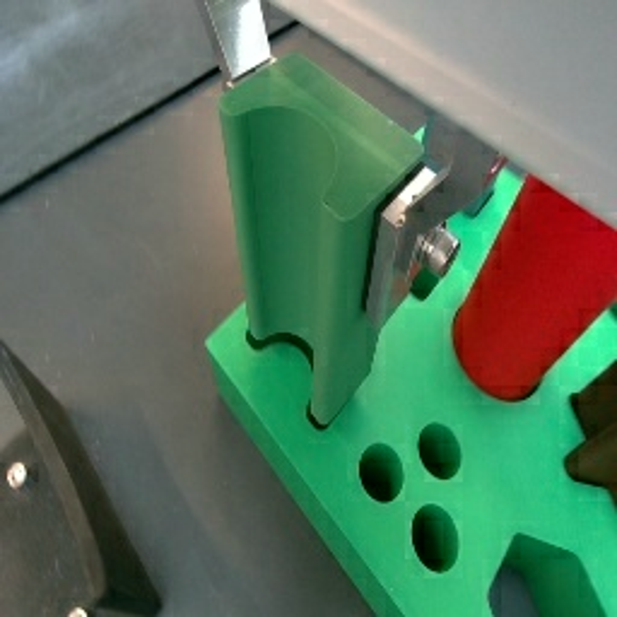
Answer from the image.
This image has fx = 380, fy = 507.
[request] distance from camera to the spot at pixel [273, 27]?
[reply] approx. 437 millimeters
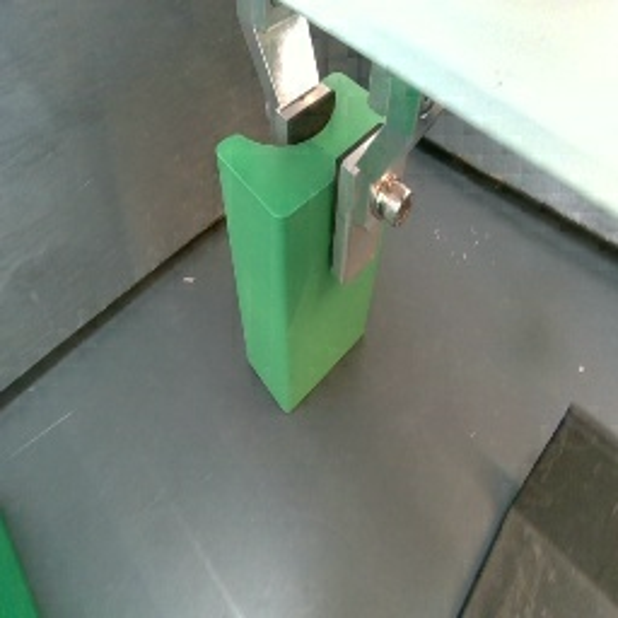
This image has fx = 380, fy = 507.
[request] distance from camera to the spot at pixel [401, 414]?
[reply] approx. 188 millimeters
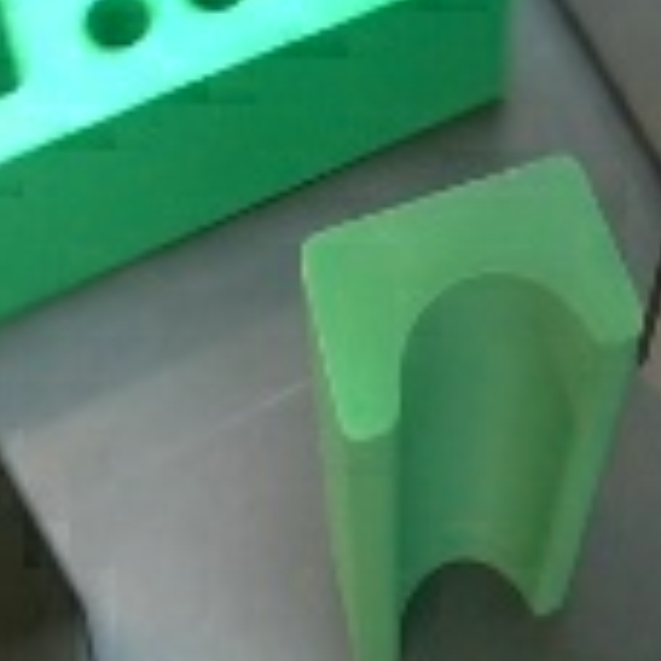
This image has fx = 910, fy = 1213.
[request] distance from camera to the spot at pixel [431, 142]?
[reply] approx. 319 millimeters
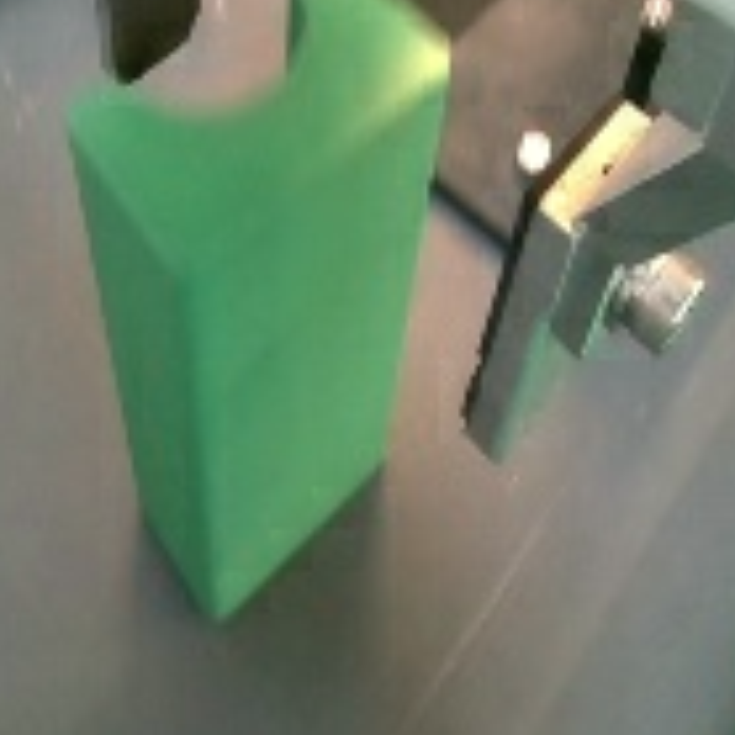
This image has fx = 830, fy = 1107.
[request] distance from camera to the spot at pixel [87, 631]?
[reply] approx. 194 millimeters
